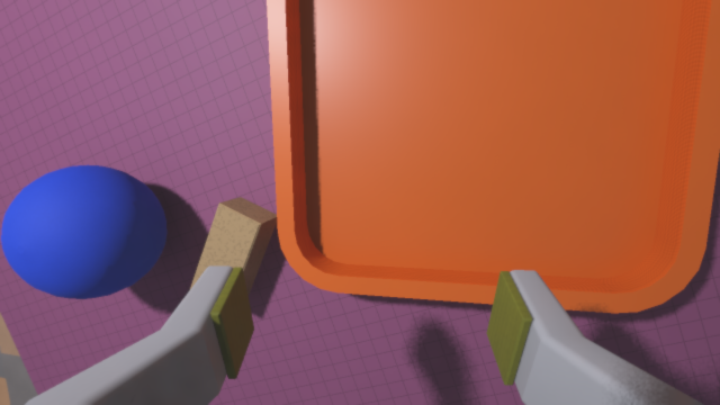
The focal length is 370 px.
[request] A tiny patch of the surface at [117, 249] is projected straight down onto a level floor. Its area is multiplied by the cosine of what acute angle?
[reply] around 64 degrees
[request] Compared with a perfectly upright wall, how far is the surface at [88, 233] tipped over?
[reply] around 41 degrees
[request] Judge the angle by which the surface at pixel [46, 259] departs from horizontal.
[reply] around 22 degrees
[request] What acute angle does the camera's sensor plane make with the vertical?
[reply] around 75 degrees
